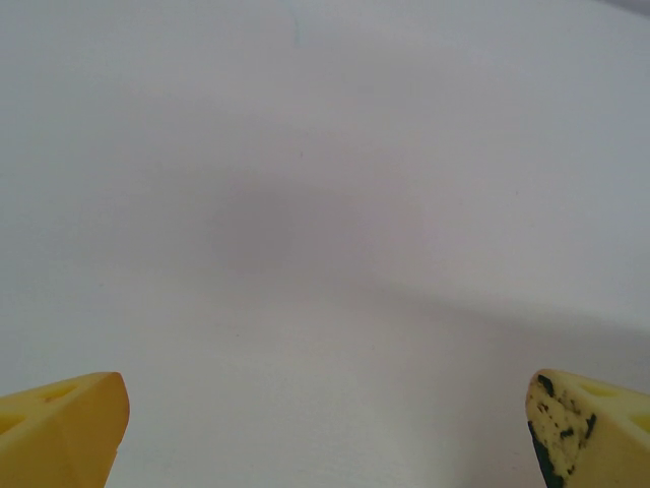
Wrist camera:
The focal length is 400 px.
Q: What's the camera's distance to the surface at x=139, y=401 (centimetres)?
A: 18.6 centimeters
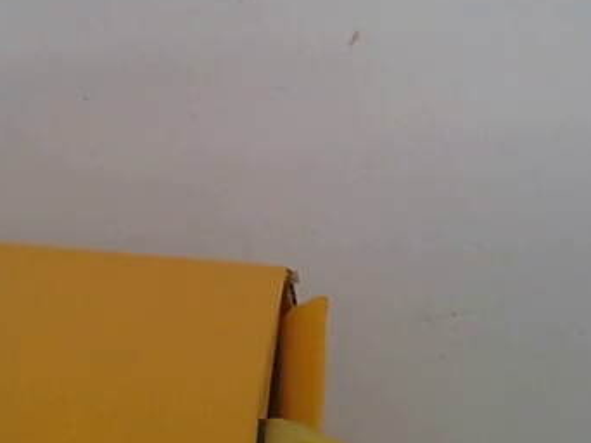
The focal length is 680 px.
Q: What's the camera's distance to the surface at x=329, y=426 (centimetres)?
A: 16.6 centimeters
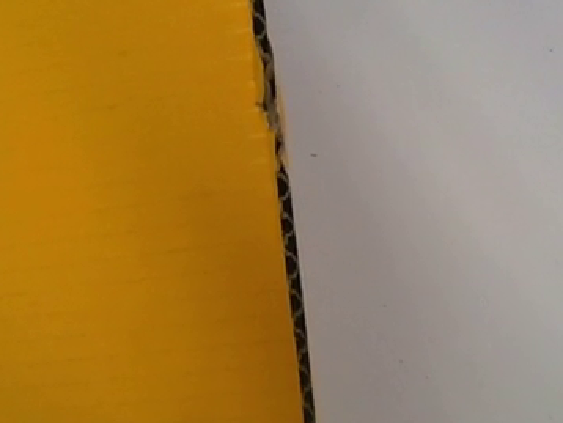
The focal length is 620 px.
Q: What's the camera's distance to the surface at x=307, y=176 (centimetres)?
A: 24.7 centimeters
